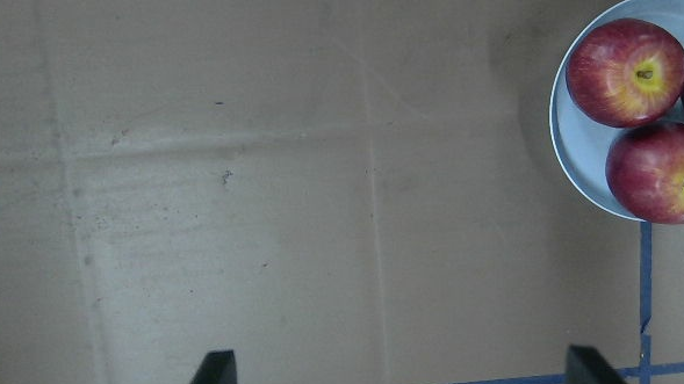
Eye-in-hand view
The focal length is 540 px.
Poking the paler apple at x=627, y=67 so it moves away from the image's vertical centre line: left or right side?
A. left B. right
A
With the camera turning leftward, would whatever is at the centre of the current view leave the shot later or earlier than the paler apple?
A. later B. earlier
A
